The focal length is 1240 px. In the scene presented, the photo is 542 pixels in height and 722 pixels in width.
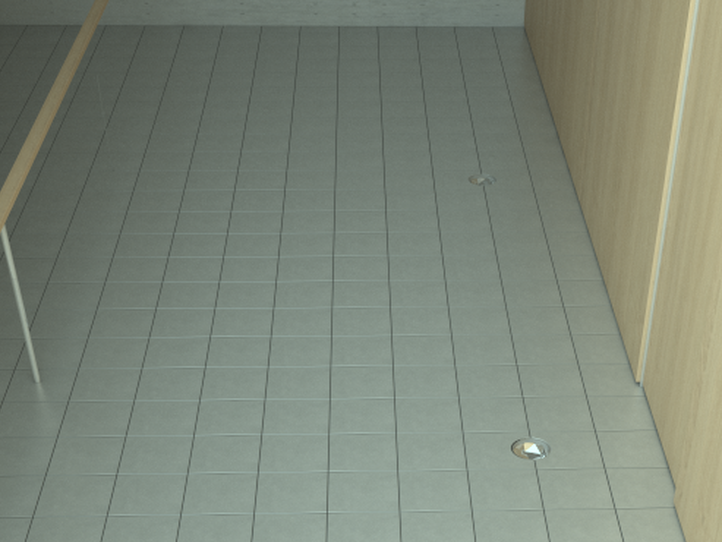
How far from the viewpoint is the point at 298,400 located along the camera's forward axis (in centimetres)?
641

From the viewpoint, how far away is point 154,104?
1018 cm

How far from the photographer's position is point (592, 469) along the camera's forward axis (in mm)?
5819

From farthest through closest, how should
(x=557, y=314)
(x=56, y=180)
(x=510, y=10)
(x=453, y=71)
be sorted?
(x=510, y=10)
(x=453, y=71)
(x=56, y=180)
(x=557, y=314)

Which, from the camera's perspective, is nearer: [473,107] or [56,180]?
[56,180]

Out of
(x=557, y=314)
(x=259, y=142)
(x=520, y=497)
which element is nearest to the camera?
(x=520, y=497)

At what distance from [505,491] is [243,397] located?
1.50m

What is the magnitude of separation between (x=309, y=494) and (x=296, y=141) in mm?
4252

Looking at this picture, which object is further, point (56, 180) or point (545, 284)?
point (56, 180)

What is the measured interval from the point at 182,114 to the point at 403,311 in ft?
11.0

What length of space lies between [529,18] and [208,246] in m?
4.52

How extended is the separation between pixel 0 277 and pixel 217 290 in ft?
4.11

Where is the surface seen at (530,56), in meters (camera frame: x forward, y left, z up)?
(11.16, -1.38, 1.62)

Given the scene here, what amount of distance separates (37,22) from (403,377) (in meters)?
6.47

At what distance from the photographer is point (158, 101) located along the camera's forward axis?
10239 millimetres

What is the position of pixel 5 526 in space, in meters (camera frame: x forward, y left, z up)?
(5.49, 1.56, -1.07)

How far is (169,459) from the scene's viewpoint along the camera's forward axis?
5951mm

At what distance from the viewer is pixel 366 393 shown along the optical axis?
6465 millimetres

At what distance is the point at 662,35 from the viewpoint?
6273 mm

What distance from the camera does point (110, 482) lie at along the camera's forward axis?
578 cm

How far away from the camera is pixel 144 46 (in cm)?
1138

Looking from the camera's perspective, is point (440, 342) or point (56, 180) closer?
point (440, 342)

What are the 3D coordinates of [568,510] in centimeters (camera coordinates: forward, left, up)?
(552, -92, -101)
